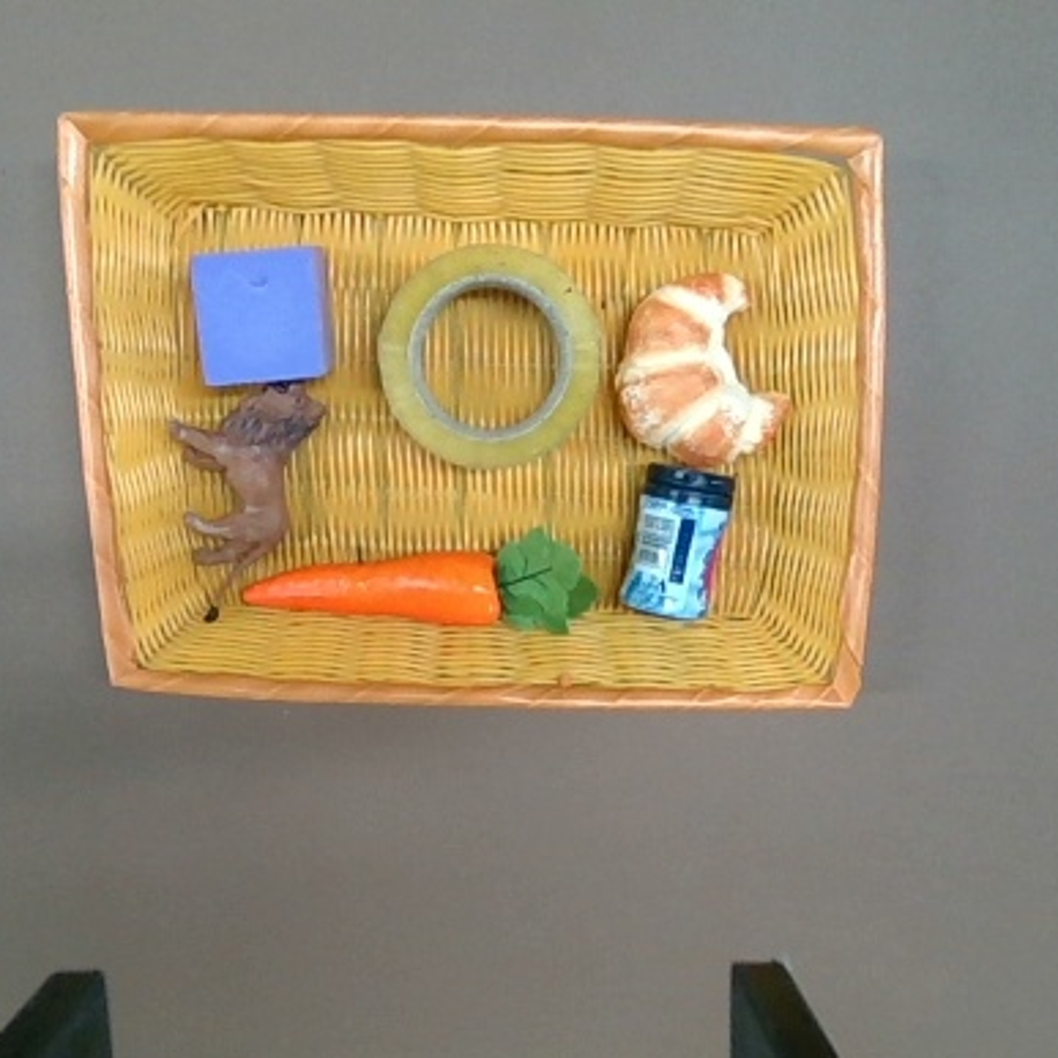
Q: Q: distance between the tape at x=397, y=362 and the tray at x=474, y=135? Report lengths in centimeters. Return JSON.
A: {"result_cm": 11.8}
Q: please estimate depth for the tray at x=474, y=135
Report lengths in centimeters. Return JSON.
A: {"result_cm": 49.1}
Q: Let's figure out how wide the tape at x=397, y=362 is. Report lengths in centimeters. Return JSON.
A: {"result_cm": 11.6}
